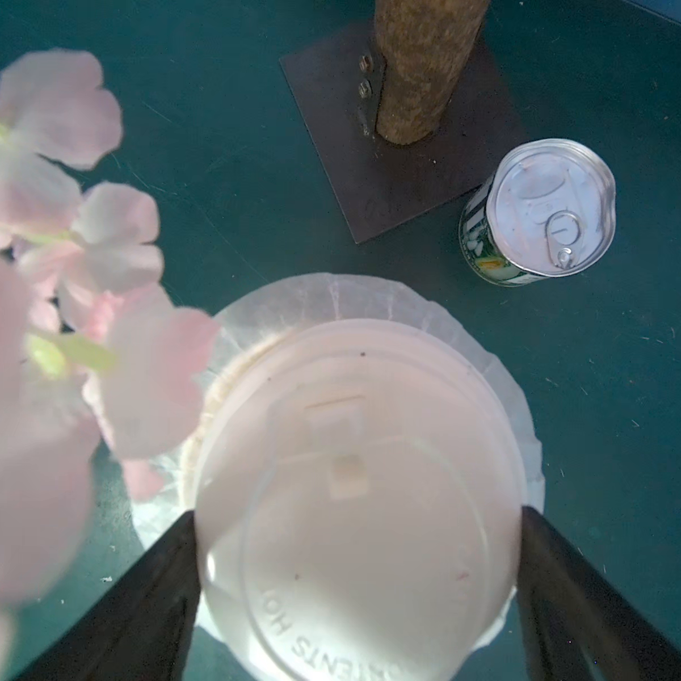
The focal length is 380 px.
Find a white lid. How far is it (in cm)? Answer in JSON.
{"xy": [362, 488], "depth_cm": 8.6}
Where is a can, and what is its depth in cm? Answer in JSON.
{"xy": [536, 223], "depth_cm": 22.3}
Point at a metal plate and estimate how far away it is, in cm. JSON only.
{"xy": [389, 180], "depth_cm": 28.3}
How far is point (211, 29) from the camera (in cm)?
28.9
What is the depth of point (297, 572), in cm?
8.4
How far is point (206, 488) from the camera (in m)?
0.089
